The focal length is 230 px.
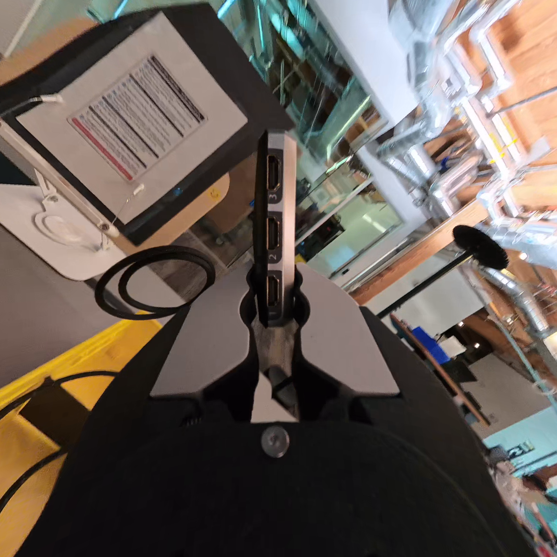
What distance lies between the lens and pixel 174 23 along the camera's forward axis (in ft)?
1.257

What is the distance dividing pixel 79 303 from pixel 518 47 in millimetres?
3583

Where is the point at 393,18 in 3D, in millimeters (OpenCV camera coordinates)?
(1000, -2256, 2027)

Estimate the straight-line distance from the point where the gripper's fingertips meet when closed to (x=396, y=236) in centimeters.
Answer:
440.8

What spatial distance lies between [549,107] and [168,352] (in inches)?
142.90

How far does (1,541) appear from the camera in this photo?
21.0 cm

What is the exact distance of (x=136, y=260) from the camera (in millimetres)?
208

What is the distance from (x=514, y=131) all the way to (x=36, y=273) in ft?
12.559

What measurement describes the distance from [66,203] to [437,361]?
2.463 m

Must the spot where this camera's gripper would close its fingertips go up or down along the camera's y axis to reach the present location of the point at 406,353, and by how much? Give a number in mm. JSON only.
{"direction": "down", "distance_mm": 31}

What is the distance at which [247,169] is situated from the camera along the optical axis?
113.81 inches

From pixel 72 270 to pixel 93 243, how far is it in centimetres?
10.3

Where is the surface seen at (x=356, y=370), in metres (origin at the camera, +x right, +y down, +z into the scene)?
(0.023, 0.027, 0.070)

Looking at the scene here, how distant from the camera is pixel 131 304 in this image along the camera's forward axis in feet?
0.827

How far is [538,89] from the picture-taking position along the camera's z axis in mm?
2126

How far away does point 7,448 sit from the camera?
0.804 ft

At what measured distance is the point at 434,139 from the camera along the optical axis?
11.264 feet

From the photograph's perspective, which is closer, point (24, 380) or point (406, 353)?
point (406, 353)

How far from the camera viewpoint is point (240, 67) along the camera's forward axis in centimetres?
47.3

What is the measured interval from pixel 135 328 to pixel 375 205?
16.674ft

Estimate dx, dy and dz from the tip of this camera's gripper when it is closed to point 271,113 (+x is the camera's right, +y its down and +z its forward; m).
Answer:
(-0.014, -0.344, 0.351)

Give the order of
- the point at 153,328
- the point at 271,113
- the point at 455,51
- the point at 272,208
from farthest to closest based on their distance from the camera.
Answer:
the point at 455,51 > the point at 271,113 > the point at 153,328 > the point at 272,208

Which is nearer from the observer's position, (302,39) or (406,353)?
(406,353)

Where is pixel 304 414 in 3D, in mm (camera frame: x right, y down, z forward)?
(118, 629, 1079)

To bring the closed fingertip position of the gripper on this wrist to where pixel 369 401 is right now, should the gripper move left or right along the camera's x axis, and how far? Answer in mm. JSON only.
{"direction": "right", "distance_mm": 25}

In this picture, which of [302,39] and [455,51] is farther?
[302,39]

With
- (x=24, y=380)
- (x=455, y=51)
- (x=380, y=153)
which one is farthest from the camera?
(x=380, y=153)
